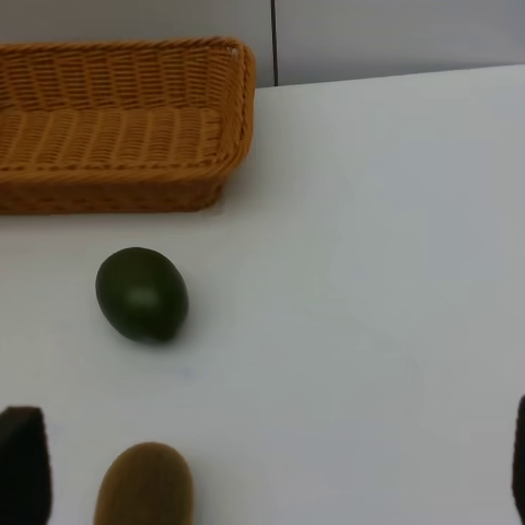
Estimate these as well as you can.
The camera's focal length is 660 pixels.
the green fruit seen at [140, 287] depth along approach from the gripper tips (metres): 0.29
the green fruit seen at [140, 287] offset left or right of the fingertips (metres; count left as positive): 0.08
